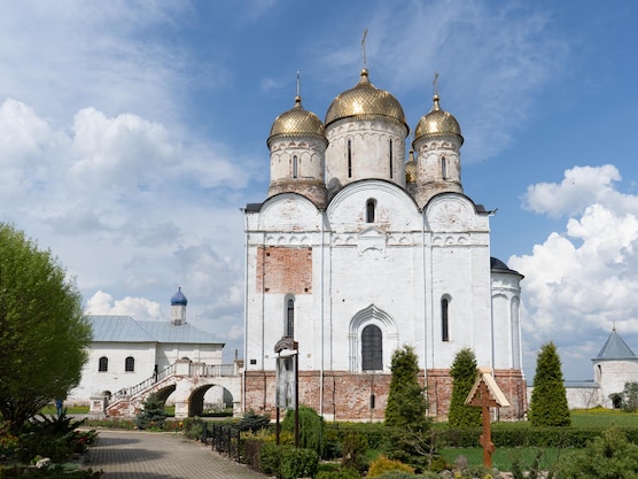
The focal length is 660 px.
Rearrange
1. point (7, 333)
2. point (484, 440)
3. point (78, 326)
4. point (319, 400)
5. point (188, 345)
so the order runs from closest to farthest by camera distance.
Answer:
point (7, 333) → point (484, 440) → point (78, 326) → point (319, 400) → point (188, 345)

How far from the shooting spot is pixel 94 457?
18.3 metres

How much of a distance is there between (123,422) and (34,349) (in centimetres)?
1965

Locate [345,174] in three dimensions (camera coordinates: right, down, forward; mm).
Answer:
(1351, -3281, 32976)

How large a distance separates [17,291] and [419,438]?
9.40 metres

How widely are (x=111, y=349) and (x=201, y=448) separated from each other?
2667 cm

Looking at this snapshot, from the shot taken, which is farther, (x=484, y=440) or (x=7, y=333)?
(x=484, y=440)

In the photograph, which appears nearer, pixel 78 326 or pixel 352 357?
pixel 78 326

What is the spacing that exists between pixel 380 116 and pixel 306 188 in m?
5.30

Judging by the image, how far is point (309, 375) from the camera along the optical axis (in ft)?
93.2

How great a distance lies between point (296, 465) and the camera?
14.1 m

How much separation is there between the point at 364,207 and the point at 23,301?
20332 mm

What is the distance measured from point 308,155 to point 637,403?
1227 inches

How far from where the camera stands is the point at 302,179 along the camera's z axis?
31.9 metres

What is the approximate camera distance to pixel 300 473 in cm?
1416

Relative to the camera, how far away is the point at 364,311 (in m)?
29.4

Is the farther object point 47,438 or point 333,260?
point 333,260

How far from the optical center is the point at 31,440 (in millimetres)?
16016

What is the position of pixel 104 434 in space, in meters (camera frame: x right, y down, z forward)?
(-8.70, 7.93, 26.54)

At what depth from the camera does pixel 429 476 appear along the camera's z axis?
11.2 meters

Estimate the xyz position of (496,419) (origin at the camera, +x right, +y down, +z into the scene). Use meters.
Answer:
(7.53, 7.65, 28.09)

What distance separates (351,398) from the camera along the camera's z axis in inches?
1117

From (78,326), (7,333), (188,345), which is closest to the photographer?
(7,333)
